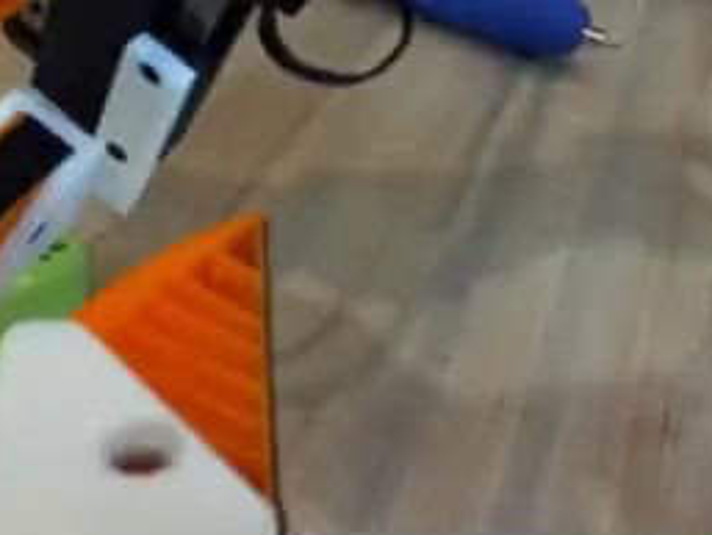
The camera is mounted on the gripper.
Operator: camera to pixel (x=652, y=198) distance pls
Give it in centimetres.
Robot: 53.1 centimetres
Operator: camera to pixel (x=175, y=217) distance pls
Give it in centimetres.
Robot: 45.0 centimetres
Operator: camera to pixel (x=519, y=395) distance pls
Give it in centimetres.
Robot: 40.5 centimetres
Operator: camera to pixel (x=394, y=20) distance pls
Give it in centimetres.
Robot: 63.7 centimetres
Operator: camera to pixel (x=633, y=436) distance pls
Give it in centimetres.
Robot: 39.9 centimetres
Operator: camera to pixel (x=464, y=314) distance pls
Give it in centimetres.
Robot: 43.5 centimetres
